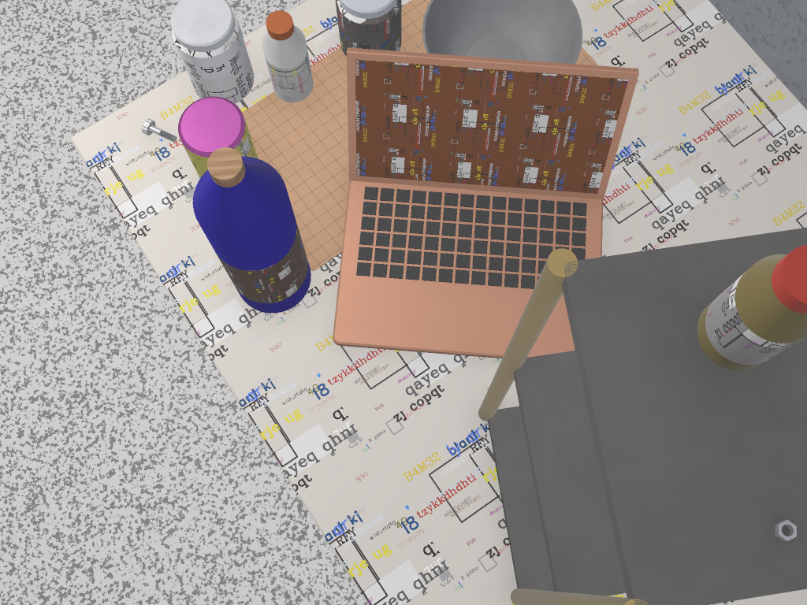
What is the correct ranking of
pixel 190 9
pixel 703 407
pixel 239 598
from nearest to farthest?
pixel 703 407 < pixel 190 9 < pixel 239 598

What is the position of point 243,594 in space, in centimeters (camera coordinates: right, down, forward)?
(-27.6, 50.5, 161.3)

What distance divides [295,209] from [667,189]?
44.8 cm

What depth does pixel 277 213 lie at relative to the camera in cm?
85.3

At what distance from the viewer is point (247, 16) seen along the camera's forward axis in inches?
76.29

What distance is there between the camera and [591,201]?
1103 millimetres

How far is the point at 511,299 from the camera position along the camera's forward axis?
1.069 m

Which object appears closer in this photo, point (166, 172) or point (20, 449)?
point (166, 172)

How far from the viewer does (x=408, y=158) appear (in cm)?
107.5

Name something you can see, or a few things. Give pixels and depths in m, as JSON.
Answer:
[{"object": "bottle", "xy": [287, 57], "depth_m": 1.059}, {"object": "nut", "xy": [790, 527], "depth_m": 0.500}]

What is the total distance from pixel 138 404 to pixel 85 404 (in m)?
0.097

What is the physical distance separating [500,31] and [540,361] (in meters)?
0.551

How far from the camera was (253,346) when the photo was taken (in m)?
1.066

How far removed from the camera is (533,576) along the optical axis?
98.0 cm

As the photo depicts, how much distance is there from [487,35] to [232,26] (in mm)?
329

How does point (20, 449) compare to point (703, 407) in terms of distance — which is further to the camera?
point (20, 449)

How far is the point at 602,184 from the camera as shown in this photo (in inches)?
42.72

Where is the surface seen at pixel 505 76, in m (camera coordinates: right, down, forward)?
(0.107, -0.237, 0.974)
